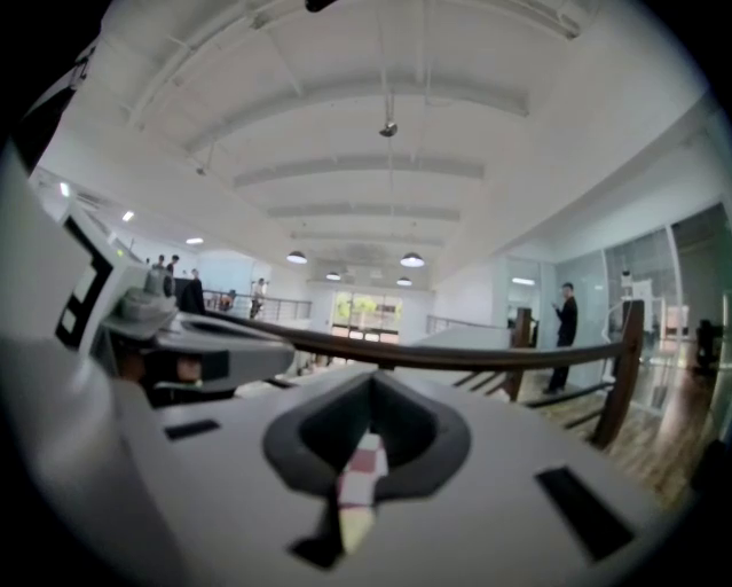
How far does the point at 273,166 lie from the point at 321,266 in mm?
3860

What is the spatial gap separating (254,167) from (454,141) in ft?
12.599

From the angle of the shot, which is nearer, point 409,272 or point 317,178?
point 317,178

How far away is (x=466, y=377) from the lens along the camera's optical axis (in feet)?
5.688

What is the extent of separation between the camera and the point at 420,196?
333.1 centimetres

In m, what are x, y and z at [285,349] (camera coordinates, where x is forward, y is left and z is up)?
(0.124, 0.062, -0.043)

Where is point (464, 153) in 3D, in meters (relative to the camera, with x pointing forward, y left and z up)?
(2.072, -1.577, 2.260)

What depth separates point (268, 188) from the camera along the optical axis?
3.427 metres

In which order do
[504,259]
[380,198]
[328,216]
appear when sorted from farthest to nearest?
[328,216], [380,198], [504,259]

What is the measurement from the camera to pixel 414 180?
9.495 ft

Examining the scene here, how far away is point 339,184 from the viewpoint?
128.28 inches

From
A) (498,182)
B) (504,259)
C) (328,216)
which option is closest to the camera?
(498,182)

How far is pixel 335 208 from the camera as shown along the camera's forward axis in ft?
13.562

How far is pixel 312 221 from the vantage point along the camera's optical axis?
4.752m

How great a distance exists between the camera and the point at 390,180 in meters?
2.889

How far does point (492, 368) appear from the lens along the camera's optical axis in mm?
469

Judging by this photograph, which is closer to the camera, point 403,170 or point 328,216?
point 403,170

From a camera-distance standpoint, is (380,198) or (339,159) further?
(380,198)

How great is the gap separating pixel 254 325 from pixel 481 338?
219.2cm

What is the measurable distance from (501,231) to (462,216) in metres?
1.867

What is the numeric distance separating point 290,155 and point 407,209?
9.181 feet

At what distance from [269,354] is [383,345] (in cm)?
45.5

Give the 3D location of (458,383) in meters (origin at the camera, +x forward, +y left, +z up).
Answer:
(1.736, -1.073, -1.053)
